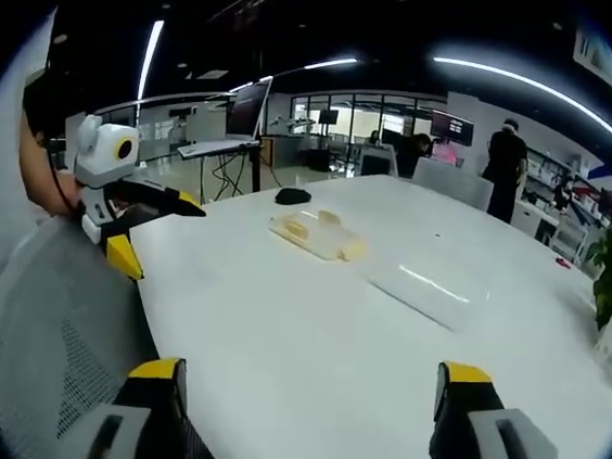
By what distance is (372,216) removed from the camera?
0.57m

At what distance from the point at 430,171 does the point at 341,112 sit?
4661 mm

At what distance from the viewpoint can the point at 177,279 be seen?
0.30 m

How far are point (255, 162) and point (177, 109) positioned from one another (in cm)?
506.5

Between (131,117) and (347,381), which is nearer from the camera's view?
(347,381)

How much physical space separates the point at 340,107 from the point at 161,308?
5.71m

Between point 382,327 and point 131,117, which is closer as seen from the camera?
point 382,327

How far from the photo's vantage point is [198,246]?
39.1cm

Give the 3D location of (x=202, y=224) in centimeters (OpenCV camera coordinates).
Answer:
(-23.3, -1.6, 48.0)

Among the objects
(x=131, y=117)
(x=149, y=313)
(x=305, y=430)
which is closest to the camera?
(x=305, y=430)

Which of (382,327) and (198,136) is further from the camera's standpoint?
(198,136)

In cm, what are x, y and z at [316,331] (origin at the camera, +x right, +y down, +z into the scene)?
(1.2, 11.4, 23.9)

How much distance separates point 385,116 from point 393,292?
5.18m

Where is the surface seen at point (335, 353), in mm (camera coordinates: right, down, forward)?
(31, 128, 212)

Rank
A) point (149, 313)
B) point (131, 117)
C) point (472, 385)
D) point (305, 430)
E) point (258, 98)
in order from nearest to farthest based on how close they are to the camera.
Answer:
point (472, 385) < point (305, 430) < point (149, 313) < point (258, 98) < point (131, 117)

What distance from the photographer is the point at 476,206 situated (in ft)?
2.91

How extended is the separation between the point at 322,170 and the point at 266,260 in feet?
14.67

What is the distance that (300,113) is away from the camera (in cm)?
541.7

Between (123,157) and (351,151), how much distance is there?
192.59 inches

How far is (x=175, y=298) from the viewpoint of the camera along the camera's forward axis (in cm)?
26.3

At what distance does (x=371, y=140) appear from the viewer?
4552 mm

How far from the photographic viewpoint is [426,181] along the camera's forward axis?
1.05 metres

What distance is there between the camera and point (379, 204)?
665mm
